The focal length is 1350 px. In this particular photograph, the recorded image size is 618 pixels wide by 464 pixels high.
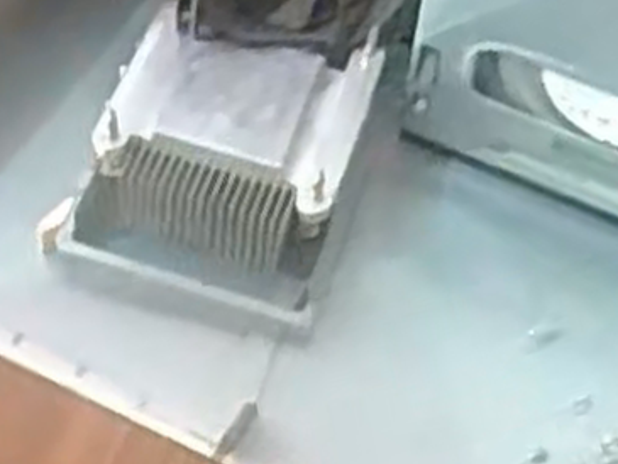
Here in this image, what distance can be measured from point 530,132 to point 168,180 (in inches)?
5.09

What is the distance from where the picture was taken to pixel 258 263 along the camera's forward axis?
0.457m

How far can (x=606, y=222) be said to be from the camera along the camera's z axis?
1.622ft

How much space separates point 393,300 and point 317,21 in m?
0.104

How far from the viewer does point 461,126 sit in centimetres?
49.1

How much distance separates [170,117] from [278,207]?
47mm

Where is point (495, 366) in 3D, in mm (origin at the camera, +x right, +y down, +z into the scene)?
(61, 44, 457)

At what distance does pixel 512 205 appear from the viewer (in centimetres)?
50.0

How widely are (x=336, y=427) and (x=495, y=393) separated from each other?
0.054 metres

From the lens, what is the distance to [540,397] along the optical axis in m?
0.451

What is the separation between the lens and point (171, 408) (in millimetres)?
434

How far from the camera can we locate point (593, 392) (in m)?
0.453

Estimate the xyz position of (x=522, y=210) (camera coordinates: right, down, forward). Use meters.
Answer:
(0.077, -0.008, 0.499)

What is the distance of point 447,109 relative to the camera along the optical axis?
1.601 ft

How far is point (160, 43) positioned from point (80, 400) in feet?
0.418

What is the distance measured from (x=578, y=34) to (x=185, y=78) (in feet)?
0.426

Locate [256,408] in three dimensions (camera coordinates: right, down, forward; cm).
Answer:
(-1.7, 5.6, 43.7)

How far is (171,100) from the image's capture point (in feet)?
1.485
